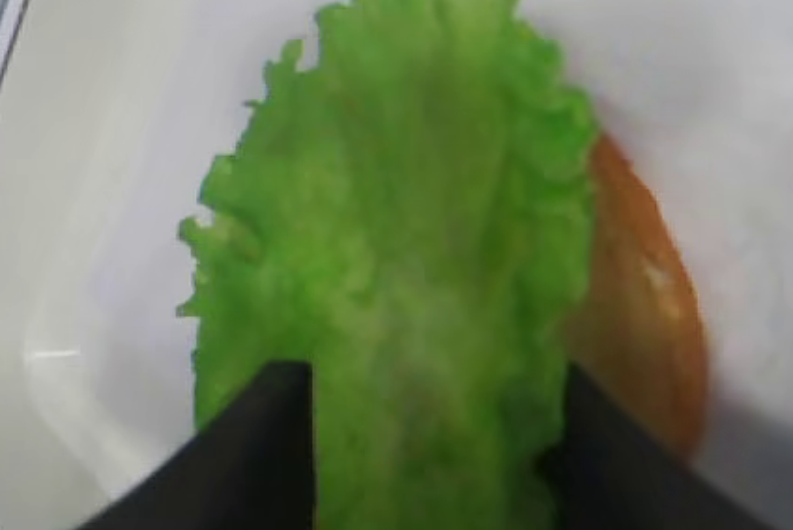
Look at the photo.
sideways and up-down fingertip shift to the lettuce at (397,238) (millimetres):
4 to the left / 18 up
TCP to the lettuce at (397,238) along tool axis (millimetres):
16
